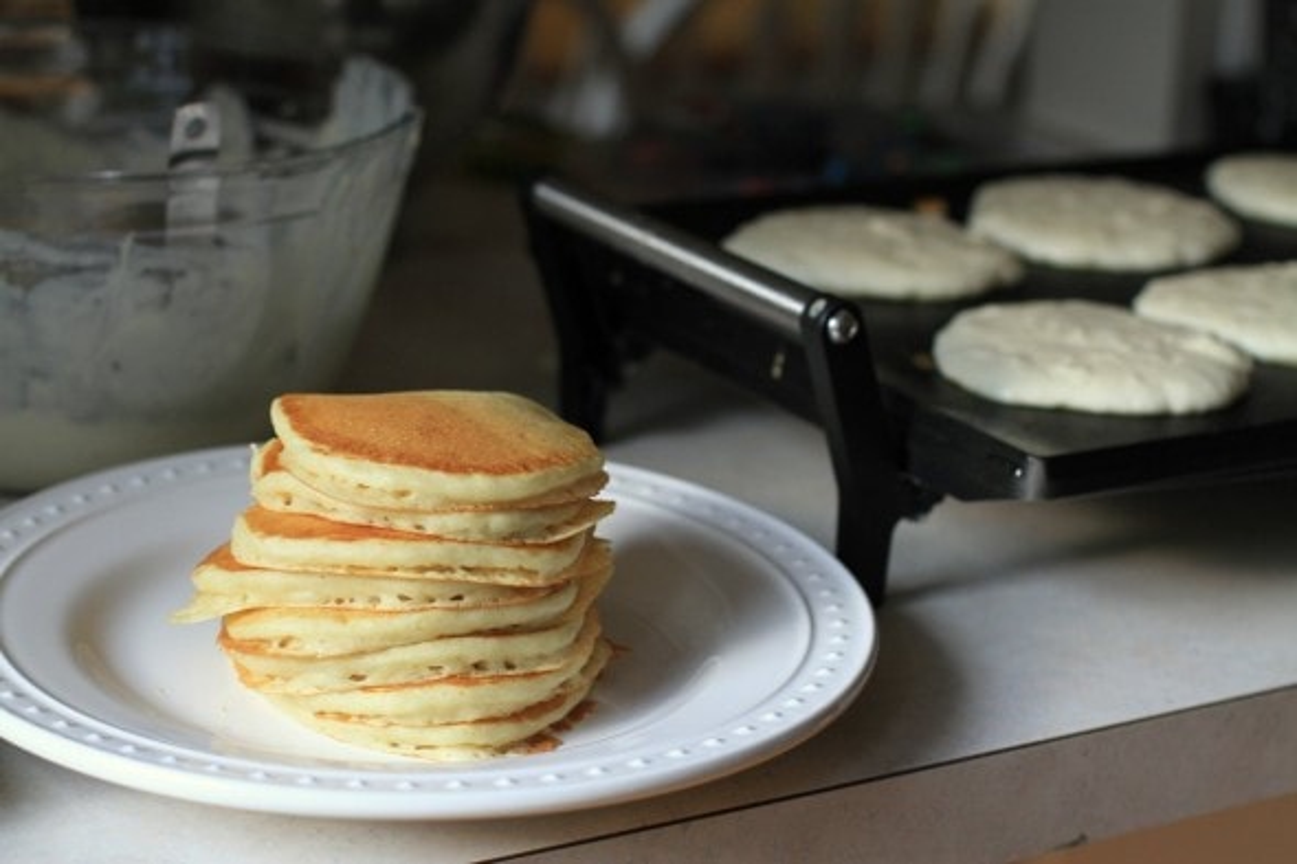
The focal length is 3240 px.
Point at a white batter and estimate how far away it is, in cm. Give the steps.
Pixel: (1089, 359)
Opposite edges: (935, 344), (1247, 377)
Apparent span = √((1247 − 935)² + (377 − 344)²) = 314 px
Actual span ≈ 10.6 cm
Depth = focal length × actual span / apparent span = 3240 × 10.6 / 314 = 109.4 cm
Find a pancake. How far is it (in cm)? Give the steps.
Pixel: (414, 572)
Opposite edges: (194, 577), (612, 568)
Apparent span = √((612 − 194)² + (577 − 568)²) = 418 px
Actual span ≈ 11.4 cm
Depth = focal length × actual span / apparent span = 3240 × 11.4 / 418 = 88.4 cm
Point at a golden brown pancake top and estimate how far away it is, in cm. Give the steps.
Pixel: (434, 432)
Opposite edges: (275, 418), (592, 442)
Apparent span = √((592 − 275)² + (442 − 418)²) = 318 px
Actual span ≈ 8.9 cm
Depth = focal length × actual span / apparent span = 3240 × 8.9 / 318 = 90.7 cm
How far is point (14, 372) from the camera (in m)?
1.057
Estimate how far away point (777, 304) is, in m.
1.006
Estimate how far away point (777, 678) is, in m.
0.927
